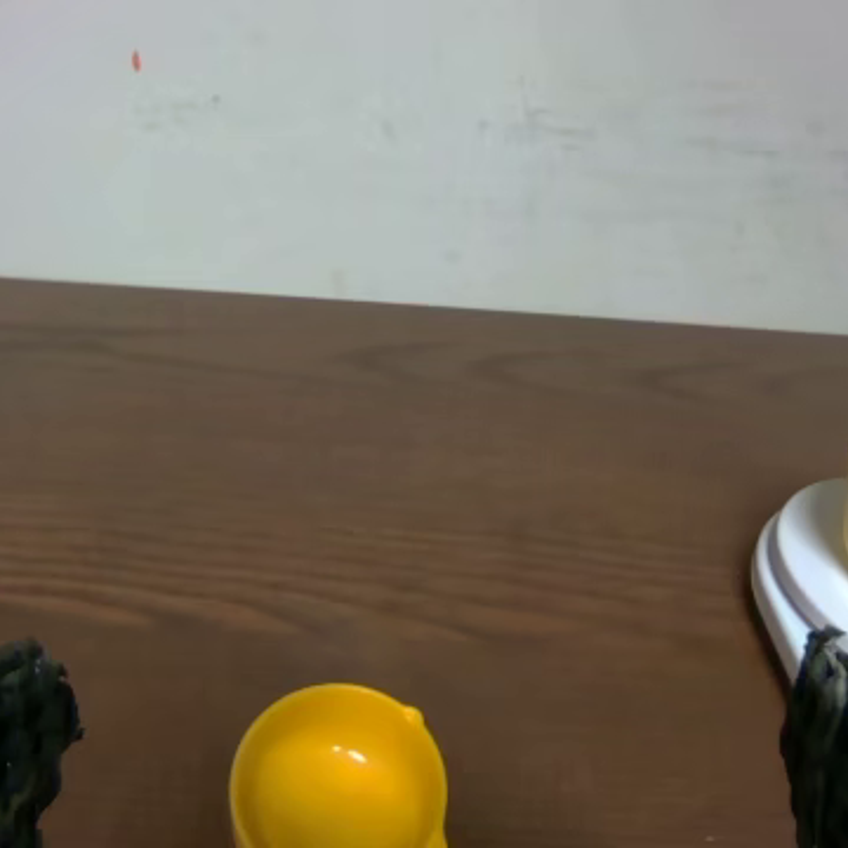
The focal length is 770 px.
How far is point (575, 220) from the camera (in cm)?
57.9
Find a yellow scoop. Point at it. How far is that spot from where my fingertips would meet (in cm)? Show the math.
Where the fingertips would meet: at (428, 695), depth: about 9.5 cm
Yellow scoop: at (338, 773), depth: about 24.6 cm
Ahead = object depth - fingertip depth = 24.6 - 9.5 = 15.1 cm
Right of the fingertips: about -3.1 cm
Down from the fingertips: about 7.9 cm
Straight-line distance = sqrt(ahead^2 + right^2 + down^2) = sqrt(15.1^2 + (-3.1)^2 + 7.9^2) = 17.3 cm
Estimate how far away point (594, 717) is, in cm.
29.1
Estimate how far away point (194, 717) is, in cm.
27.8
